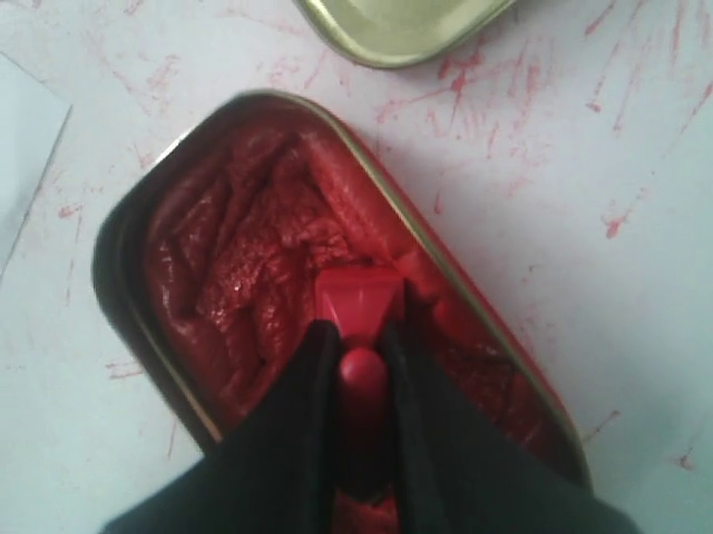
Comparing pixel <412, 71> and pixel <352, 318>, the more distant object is pixel <412, 71>.
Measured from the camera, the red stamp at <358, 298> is 11.0 cm away.
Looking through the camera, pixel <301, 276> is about 13.8 cm away.
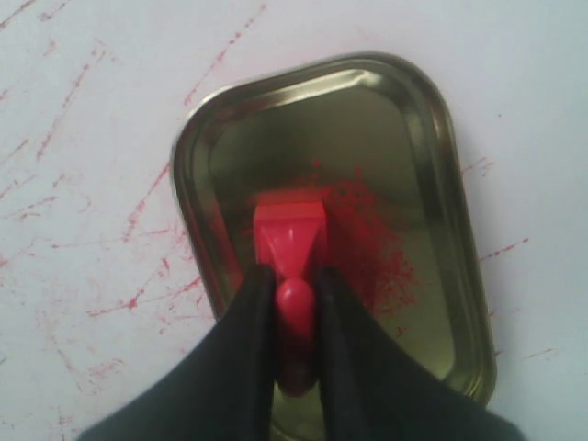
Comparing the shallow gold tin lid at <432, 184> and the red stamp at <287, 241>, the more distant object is the shallow gold tin lid.
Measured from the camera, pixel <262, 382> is 8.3 cm away.
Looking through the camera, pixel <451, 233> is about 14.3 cm away.
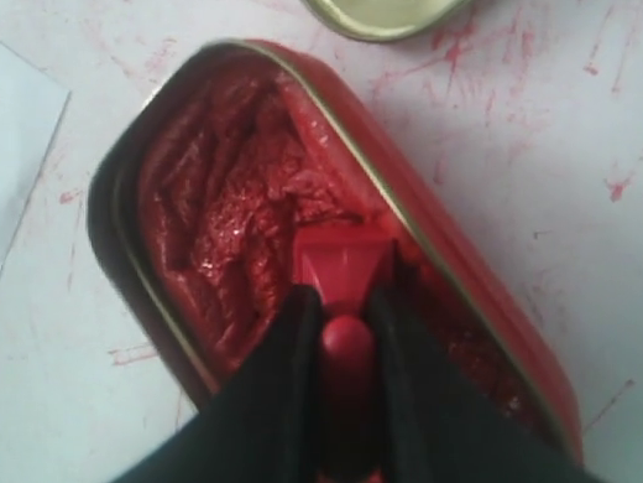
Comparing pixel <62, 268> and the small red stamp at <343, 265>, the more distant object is pixel <62, 268>.
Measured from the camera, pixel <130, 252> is 15.3 cm away.
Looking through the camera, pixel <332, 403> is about 10.1 cm away.
